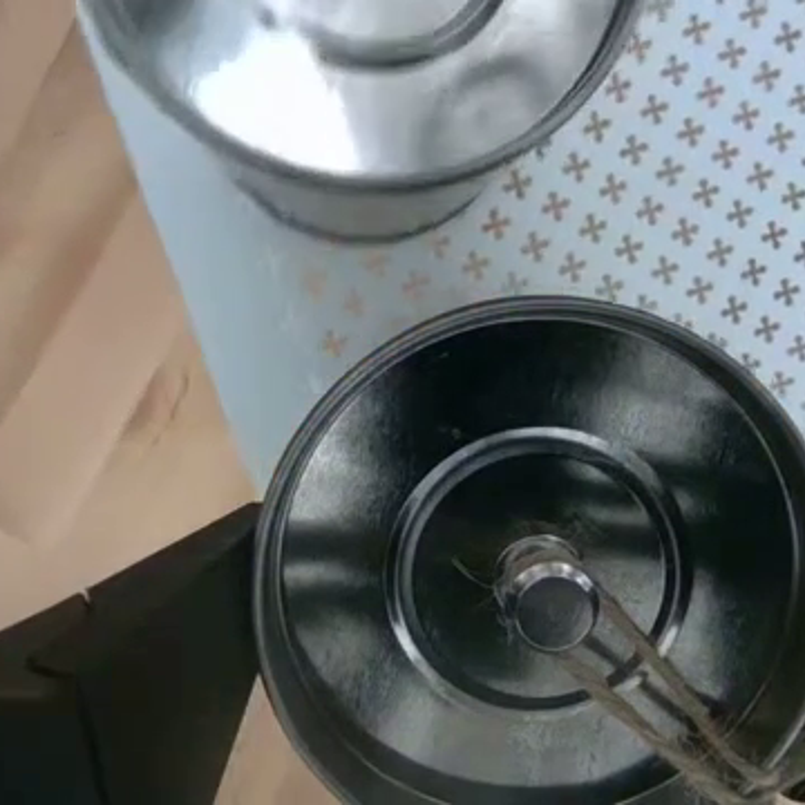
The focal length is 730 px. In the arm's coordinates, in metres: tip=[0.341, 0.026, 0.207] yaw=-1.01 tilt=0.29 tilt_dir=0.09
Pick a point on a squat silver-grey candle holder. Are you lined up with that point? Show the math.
Squat silver-grey candle holder: pixel (551, 593)
Going straight down, the gripper lands at: (532, 529)
Offset right in the picture: about -0.003 m
Offset up in the picture: about -0.001 m
Picture right, in the arm's axes = (cos(yaw), sin(yaw)) = (cos(-1.01), sin(-1.01)) = (0.532, -0.847)
Picture up, in the arm's axes = (-sin(yaw), cos(yaw)) = (0.847, 0.532)
Move = offset right * picture right + offset up * picture up = -0.003 * (0.532, -0.847) + (-0.001) * (0.847, 0.532) = (-0.002, 0.002) m
New position = tip + move = (0.341, 0.026) + (-0.002, 0.002) = (0.339, 0.028) m
Length of the move = sqrt((-0.002)^2 + 0.002^2) = 0.003 m
Lined up (within 0.02 m)? 0.003 < 0.02, so yes
